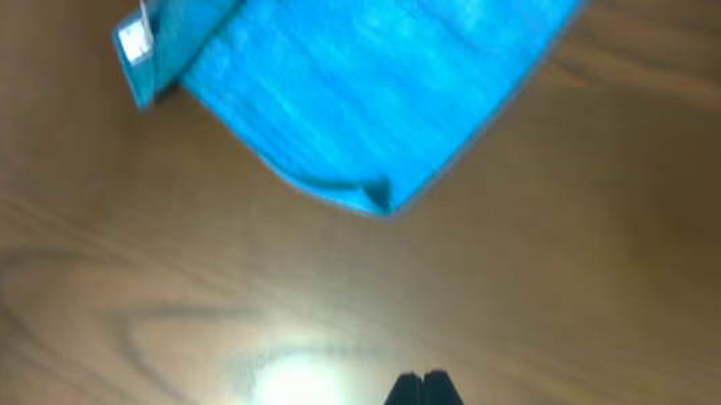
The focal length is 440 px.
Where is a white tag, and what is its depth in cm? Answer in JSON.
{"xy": [136, 40], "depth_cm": 27.4}
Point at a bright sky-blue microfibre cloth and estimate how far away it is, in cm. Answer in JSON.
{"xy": [356, 86], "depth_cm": 27.2}
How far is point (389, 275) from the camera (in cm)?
26.4
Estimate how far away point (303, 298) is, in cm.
27.2
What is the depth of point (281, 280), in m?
0.28
